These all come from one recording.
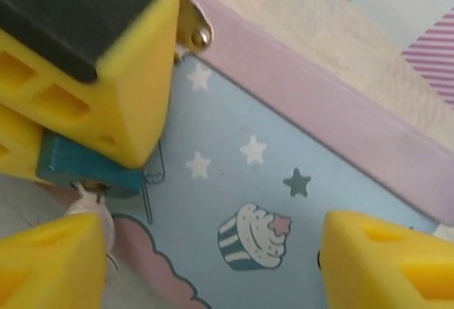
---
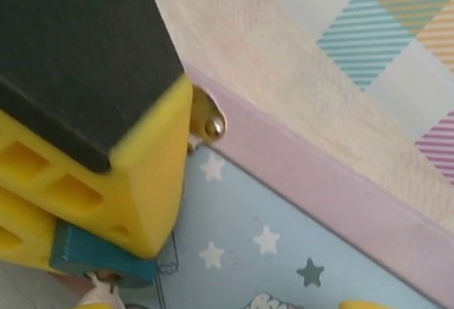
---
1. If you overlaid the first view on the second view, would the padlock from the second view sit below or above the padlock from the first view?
Below
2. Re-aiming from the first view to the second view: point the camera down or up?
Up
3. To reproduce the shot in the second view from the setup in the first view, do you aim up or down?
Up
